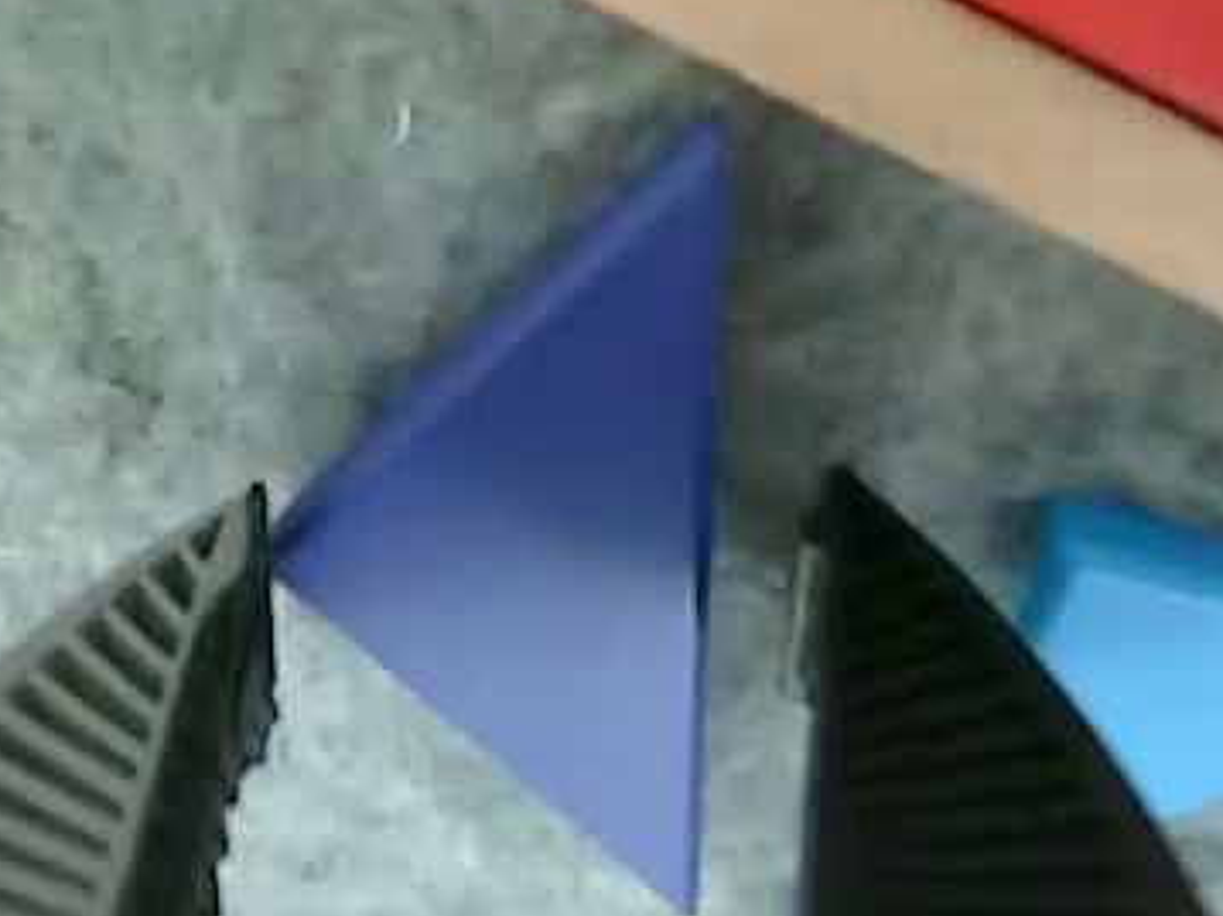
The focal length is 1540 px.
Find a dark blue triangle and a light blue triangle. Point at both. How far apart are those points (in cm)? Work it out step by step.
Dark blue triangle: pixel (541, 551), depth: about 11.5 cm
Light blue triangle: pixel (1207, 630), depth: about 11.0 cm
Offset in the image plane: about 4.7 cm
Depth offset = 11.5 - 11.0 = 0.5 cm
Total distance = sqrt(offset in the image plane^2 + depth offset^2) = sqrt(4.7^2 + 0.5^2) = 4.7 cm
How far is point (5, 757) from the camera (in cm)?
9.5
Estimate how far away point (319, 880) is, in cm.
14.1
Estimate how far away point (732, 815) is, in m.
0.132
